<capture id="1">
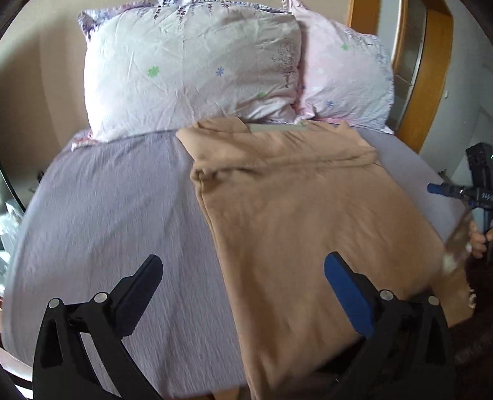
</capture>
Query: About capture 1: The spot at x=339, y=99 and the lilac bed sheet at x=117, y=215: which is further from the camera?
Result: The spot at x=339, y=99, by depth.
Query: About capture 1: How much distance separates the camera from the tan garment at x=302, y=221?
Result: Its depth is about 25.4 centimeters.
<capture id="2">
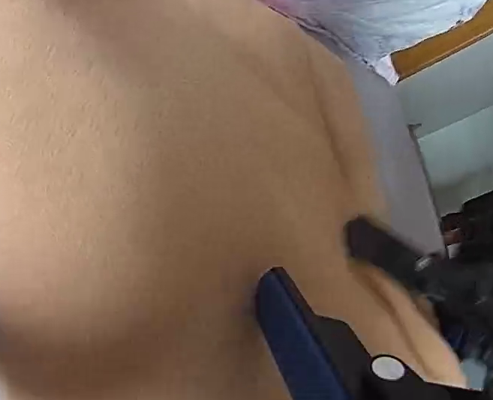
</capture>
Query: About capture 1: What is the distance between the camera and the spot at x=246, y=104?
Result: Close to 42.8 centimeters.
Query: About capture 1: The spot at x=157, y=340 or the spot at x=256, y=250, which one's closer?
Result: The spot at x=157, y=340 is nearer.
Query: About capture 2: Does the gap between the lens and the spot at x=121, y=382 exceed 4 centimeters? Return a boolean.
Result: true
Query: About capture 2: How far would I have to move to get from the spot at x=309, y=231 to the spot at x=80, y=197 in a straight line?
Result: Close to 10.0 centimeters.
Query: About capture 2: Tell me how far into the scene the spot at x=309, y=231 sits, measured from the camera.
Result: 18.1 centimeters.
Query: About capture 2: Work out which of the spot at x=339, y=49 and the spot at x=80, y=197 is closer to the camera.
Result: The spot at x=80, y=197 is closer to the camera.
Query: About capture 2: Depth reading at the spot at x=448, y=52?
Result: About 145.8 centimeters from the camera.
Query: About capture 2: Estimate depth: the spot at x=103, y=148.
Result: 11.2 centimeters or so.
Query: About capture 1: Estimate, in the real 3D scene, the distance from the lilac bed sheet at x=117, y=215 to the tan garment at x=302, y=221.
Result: Just about 25.7 centimeters.
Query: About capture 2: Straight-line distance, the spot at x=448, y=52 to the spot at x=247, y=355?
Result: 160.7 centimeters
